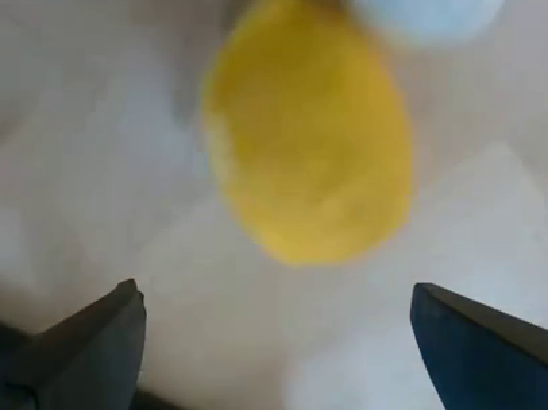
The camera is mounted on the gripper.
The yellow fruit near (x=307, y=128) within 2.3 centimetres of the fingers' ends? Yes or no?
No
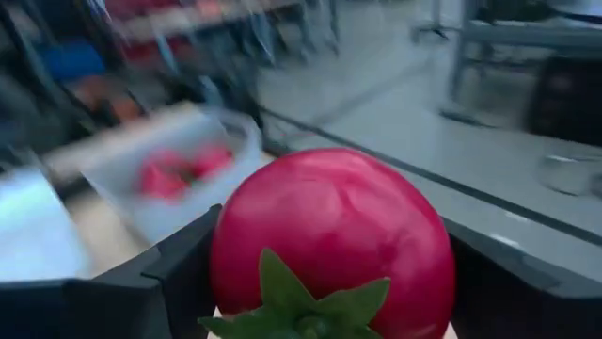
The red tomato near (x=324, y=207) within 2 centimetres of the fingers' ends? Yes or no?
No
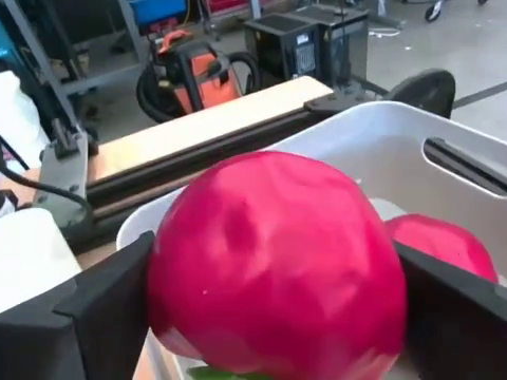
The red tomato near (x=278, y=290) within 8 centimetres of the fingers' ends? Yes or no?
Yes
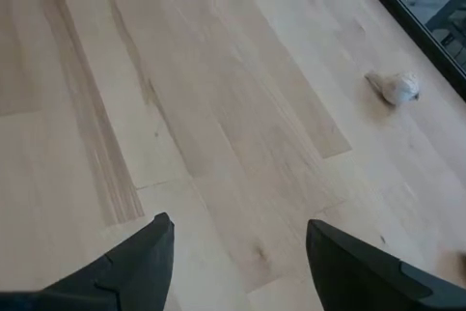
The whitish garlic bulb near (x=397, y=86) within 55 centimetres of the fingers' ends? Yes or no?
Yes
